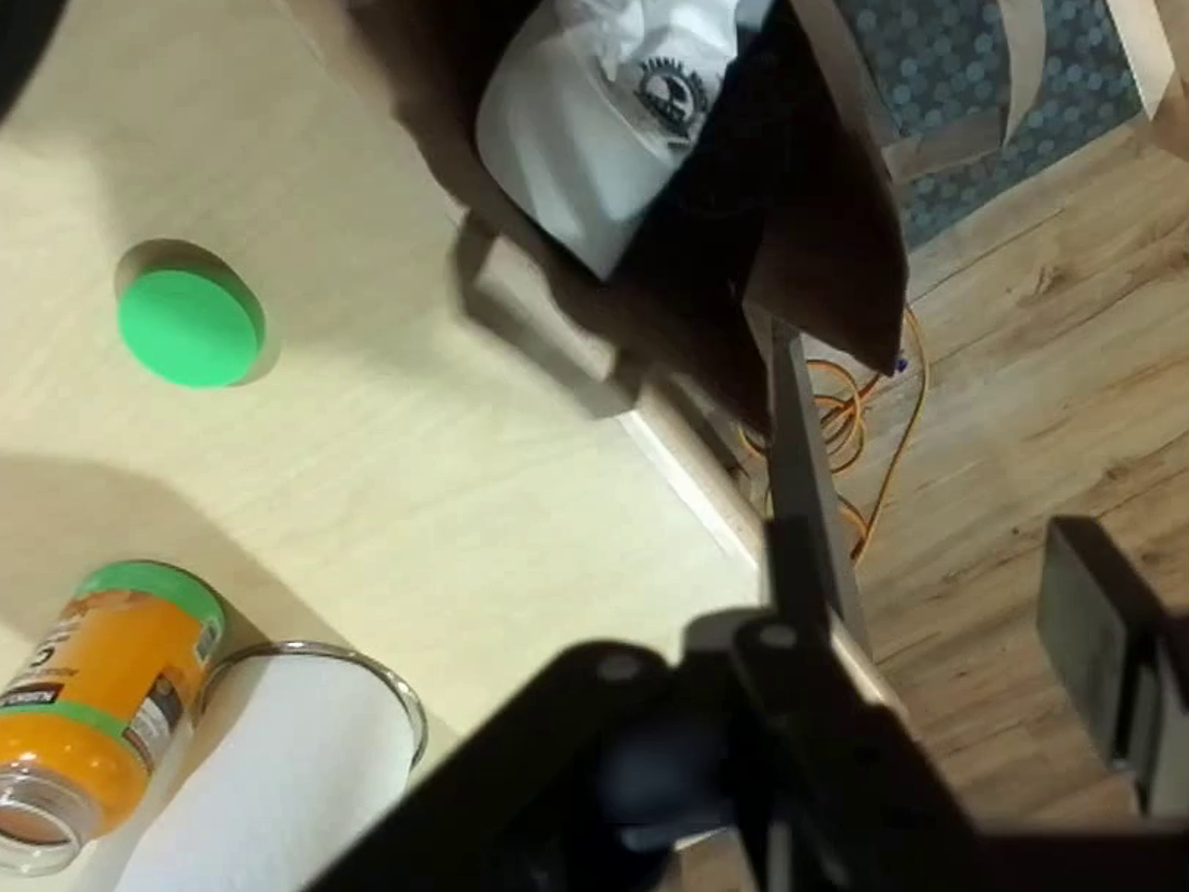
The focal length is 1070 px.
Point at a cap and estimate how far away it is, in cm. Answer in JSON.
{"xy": [188, 311], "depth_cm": 56.8}
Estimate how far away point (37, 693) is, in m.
0.568
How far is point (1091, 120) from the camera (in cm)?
87.8
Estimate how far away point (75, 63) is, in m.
0.514
